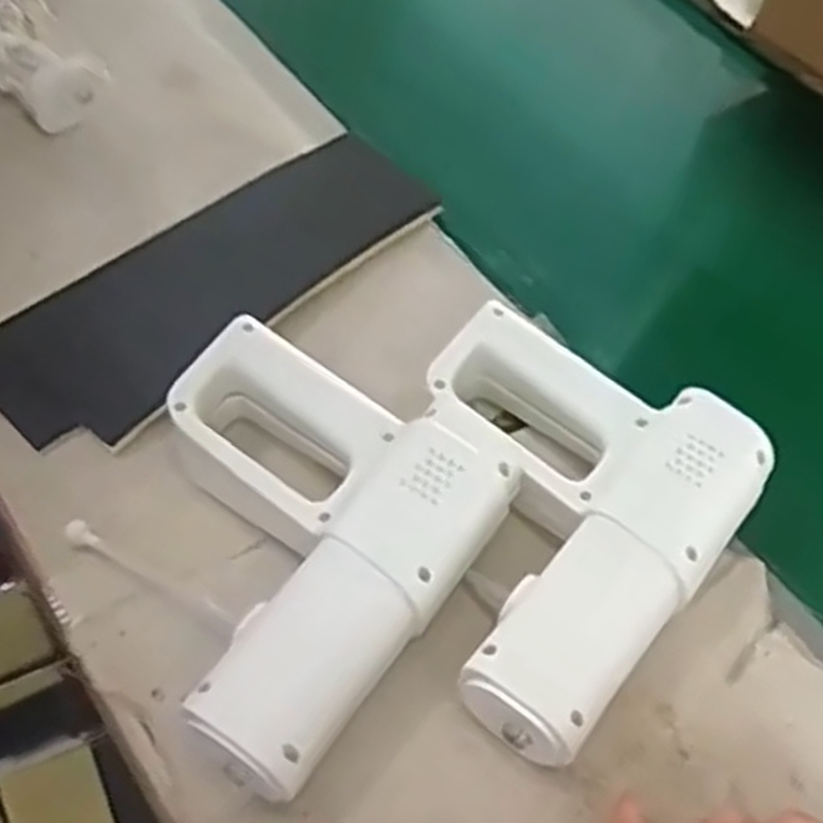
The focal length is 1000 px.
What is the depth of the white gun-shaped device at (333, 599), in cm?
51.2
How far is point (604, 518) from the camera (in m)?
0.492
